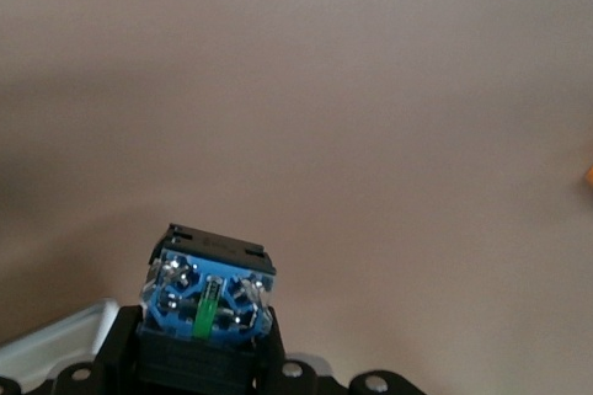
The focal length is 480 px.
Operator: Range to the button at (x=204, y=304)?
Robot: 12.5 centimeters.
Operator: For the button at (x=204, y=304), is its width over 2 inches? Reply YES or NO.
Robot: NO.
